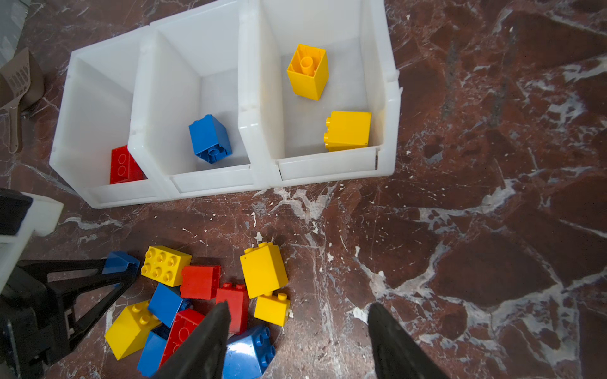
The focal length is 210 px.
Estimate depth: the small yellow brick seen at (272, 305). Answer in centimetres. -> 21 centimetres
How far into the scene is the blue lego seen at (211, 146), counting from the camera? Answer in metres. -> 0.24 metres
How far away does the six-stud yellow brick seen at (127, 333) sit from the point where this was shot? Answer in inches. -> 9 inches
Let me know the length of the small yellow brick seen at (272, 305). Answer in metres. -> 0.03 metres
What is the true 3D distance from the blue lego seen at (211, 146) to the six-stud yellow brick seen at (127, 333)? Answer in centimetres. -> 21 centimetres
